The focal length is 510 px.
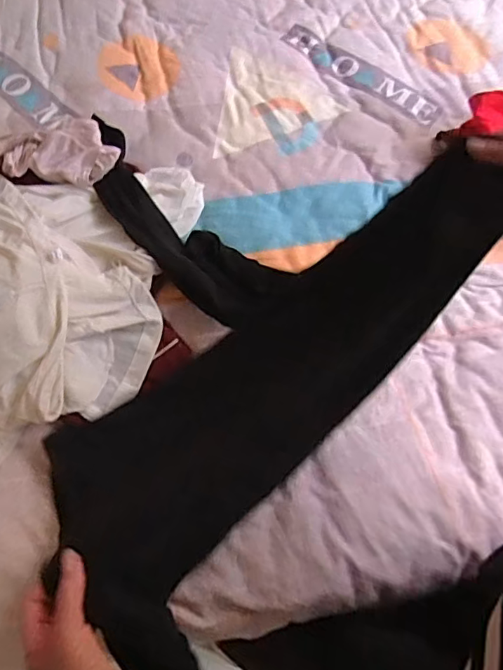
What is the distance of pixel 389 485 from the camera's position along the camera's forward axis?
0.627 m

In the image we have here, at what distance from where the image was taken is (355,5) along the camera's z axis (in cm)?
95.1

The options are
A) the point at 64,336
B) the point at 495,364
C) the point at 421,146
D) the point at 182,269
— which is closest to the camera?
the point at 64,336

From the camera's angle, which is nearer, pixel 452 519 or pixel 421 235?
pixel 421 235

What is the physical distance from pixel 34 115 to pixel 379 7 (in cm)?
72.2

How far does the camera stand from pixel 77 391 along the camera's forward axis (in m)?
0.573

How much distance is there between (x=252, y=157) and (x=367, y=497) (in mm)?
469

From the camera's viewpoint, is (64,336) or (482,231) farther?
(64,336)

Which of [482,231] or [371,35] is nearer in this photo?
[482,231]

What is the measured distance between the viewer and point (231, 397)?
22.33 inches

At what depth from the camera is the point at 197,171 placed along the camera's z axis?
2.407ft

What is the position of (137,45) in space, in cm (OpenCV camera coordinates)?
(-20.3, -52.7, 81.1)

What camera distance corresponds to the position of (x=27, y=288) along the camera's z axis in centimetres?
55.6

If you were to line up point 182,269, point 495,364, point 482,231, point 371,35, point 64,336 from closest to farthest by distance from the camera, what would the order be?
point 482,231, point 64,336, point 182,269, point 495,364, point 371,35

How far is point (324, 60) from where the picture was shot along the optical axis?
877mm

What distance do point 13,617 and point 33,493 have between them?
101 mm

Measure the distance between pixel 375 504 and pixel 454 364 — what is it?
0.675 feet

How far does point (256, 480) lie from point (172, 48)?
2.383 feet

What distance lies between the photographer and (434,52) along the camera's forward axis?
35.89 inches

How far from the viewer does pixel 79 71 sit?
0.771m

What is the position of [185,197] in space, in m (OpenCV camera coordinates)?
(-0.094, -0.198, 0.692)

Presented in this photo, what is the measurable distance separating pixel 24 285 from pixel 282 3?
0.779 metres

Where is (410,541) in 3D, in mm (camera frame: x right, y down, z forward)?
(151, 193, 619)
